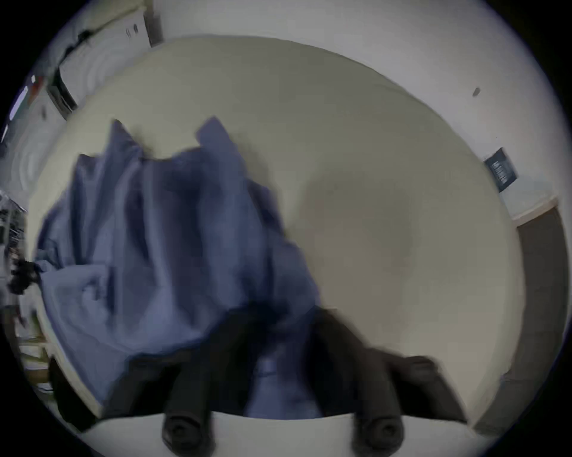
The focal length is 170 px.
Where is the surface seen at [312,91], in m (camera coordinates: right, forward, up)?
(0.037, 0.188, 0.196)

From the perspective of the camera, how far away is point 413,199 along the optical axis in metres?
0.160

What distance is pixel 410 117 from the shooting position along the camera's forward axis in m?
0.213

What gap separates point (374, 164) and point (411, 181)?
0.177ft

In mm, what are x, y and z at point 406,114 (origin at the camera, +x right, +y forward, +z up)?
(224, 214, 214)

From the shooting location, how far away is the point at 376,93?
22.1 centimetres

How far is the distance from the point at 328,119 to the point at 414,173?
128mm

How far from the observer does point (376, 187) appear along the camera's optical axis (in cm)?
16.0

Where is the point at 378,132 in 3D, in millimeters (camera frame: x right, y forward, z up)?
(121, 177, 127)

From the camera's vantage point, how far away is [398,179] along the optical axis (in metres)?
0.163

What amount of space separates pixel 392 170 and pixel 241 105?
0.677 ft

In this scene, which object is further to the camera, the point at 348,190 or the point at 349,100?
the point at 349,100

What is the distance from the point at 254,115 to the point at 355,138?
0.125 metres

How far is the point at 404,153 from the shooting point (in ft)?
0.566

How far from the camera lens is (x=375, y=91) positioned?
225 millimetres

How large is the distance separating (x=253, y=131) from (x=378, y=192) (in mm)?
155

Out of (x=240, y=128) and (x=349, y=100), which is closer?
(x=240, y=128)

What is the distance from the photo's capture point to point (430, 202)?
161 mm

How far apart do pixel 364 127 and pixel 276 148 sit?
11.7 centimetres

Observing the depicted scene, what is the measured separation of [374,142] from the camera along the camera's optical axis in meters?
0.171

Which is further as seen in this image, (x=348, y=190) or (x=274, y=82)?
(x=274, y=82)
